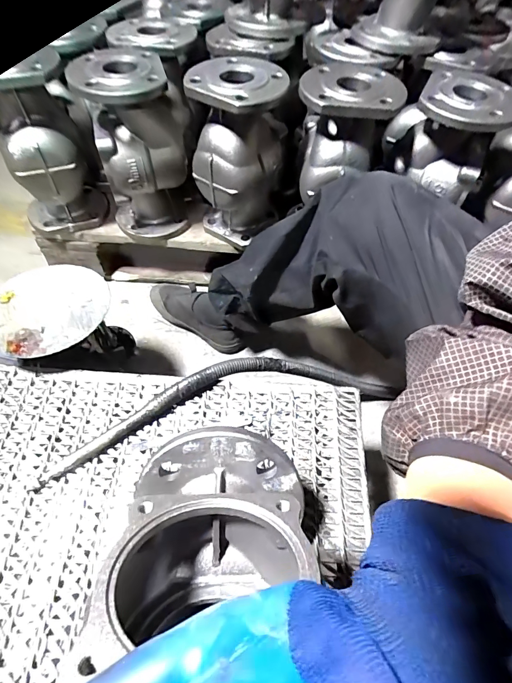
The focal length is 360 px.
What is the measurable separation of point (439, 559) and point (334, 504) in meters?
0.278

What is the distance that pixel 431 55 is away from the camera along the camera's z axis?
604 millimetres

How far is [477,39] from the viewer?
0.650 meters

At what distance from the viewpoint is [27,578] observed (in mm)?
357

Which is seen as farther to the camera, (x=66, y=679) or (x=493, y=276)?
(x=66, y=679)

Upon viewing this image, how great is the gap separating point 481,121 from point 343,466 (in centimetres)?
52.1

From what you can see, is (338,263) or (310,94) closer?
(338,263)

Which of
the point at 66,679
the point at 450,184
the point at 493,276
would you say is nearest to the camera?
the point at 493,276

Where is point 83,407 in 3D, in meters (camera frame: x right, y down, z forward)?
(-0.222, 0.085, 0.462)

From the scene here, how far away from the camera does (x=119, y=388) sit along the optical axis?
47.5 cm

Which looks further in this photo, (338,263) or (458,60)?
(458,60)

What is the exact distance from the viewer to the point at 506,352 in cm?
19.3

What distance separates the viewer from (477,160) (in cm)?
58.2

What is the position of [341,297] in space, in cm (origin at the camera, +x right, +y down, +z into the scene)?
(10.6, -5.4, 44.2)

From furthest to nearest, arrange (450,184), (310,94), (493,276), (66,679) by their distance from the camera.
(450,184) > (310,94) > (66,679) > (493,276)

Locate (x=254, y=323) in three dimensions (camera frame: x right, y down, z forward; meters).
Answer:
(-0.004, -0.034, 0.691)

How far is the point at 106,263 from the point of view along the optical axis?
2.692 feet

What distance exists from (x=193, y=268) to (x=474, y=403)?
801mm

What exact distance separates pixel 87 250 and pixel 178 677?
79.7 centimetres

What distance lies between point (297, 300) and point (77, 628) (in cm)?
44.4

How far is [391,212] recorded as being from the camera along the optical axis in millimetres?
392

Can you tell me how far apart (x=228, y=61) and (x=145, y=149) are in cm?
20.0

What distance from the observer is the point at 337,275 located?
42.7 centimetres
